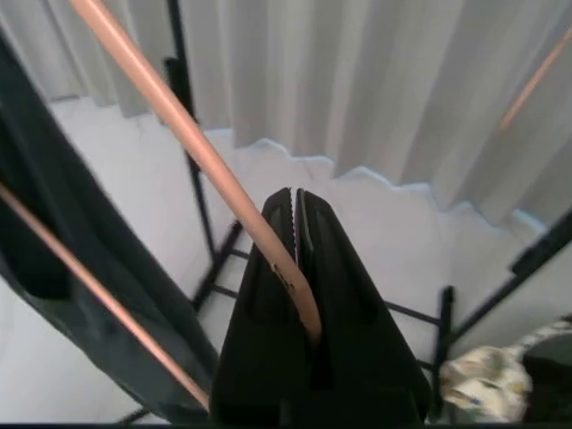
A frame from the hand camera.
**Which one is more distant from the lens: pixel 58,342 or pixel 402,130?**
Pixel 402,130.

**Work out how far pixel 335,184 is from the camera's viewpoint.**
149.8 cm.

**How far is pixel 437,228 from me, looking through this camera?**
140.0 cm.

**What's the range from the camera to pixel 476,97?**
114.6 cm.

**How far into the scene is pixel 415,327, counting from the camera?**
117.0 cm.

**What distance is pixel 571,151 from the camera at?**
112.5 cm.

